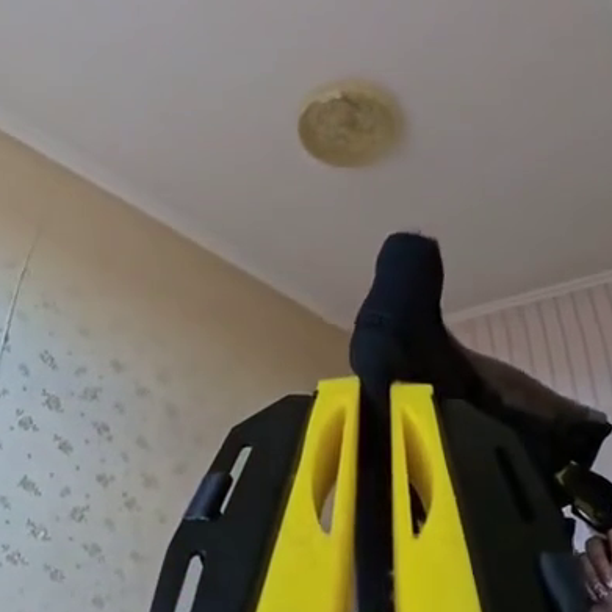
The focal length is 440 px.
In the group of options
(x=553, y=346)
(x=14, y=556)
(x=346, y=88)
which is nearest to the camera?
(x=14, y=556)

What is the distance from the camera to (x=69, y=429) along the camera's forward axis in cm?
168.5

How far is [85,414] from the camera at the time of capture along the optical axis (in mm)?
1763

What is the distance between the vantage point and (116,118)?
201.7 cm

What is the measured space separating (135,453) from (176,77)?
1.650m

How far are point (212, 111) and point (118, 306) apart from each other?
1.001 m

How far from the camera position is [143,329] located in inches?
84.43

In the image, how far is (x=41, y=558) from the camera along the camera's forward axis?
4.415 feet

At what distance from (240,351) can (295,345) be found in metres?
0.445

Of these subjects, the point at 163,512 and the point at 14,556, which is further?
the point at 163,512

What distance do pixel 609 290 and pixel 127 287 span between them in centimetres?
277.2

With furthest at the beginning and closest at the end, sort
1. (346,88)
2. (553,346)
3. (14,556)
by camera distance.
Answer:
(553,346)
(346,88)
(14,556)

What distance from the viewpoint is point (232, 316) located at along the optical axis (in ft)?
8.411

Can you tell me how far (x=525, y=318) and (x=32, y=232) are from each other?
2.867m

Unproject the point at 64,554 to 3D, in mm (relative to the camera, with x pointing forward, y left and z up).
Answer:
(1418, 984, -901)

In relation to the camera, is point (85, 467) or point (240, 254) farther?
point (240, 254)

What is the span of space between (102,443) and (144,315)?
2.222 ft

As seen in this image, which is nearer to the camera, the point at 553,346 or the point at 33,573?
the point at 33,573

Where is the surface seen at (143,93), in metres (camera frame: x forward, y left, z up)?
(1.898, 0.765, 0.989)

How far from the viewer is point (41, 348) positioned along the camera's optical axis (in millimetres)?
1748

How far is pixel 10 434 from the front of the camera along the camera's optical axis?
1497 mm

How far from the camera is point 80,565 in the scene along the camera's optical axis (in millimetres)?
1439

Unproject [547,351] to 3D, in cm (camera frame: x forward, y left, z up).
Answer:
(247.5, -149.9, -24.5)
